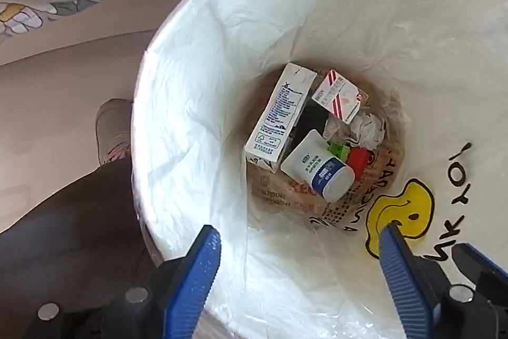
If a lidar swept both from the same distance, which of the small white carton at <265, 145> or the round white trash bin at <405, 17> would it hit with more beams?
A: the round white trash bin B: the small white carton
A
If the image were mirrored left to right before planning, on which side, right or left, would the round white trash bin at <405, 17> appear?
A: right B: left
B
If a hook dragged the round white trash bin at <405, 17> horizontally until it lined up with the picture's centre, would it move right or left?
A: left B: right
A
